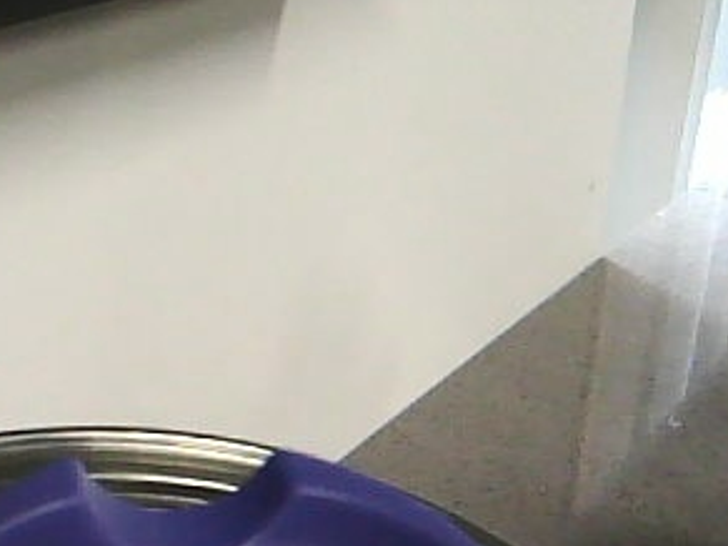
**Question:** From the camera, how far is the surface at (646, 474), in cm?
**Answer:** 68.5 cm

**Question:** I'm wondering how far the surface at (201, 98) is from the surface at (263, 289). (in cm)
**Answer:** 10.9 cm

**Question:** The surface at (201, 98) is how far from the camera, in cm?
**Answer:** 49.9 cm

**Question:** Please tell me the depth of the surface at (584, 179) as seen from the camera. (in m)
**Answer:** 0.871 m

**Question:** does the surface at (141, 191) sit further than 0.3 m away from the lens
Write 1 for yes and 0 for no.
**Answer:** 1

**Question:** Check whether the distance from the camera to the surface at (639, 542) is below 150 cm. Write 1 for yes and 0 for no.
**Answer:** 1

